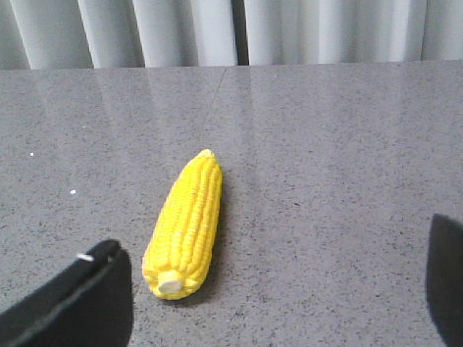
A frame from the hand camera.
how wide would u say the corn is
I'd say 4.7 centimetres.
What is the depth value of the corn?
It's roughly 34.9 centimetres from the lens.
